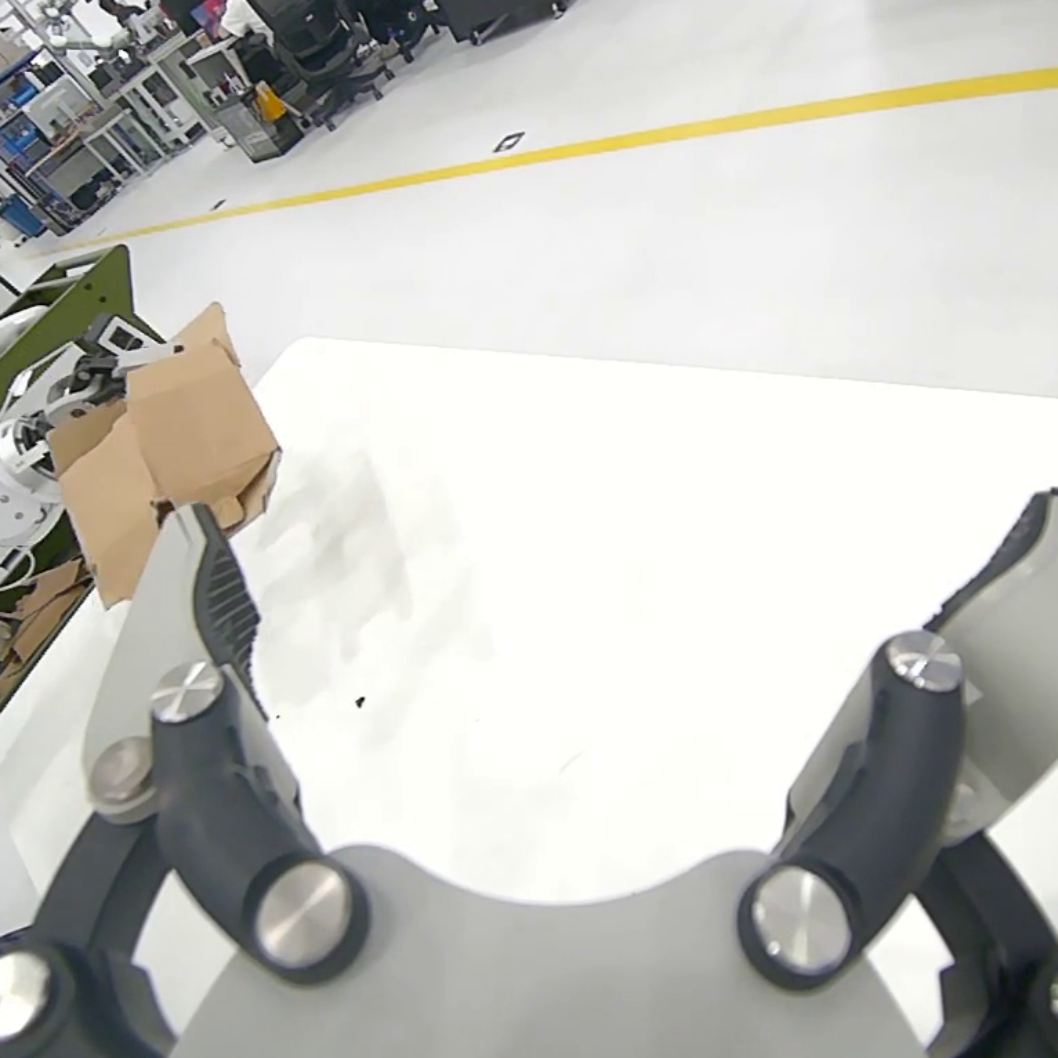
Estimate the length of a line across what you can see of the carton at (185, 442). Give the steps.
Real span ≈ 14.9 cm
Opposite edges: (71, 515), (253, 399)
Span in the image = √((253 − 71)² + (515 − 399)²) = 216 px
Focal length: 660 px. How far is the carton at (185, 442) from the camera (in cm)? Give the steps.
Depth = focal length × real span / span in the image = 660 × 14.9 / 216 = 45.5 cm
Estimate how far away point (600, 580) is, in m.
0.44
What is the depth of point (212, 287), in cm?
303.6
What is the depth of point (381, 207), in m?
2.79
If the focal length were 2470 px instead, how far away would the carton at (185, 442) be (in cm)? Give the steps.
Depth = focal length × real span / span in the image = 2470 × 14.9 / 216 = 170.4 cm
